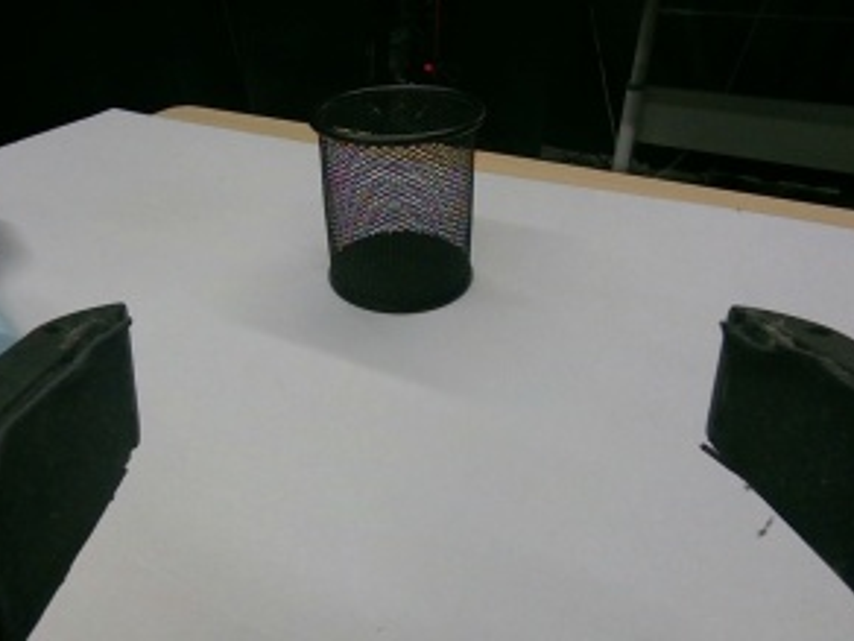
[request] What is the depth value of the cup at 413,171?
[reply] 29.9 centimeters
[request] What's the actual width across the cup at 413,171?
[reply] 7.4 centimeters
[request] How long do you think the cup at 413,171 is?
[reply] 12.8 centimeters
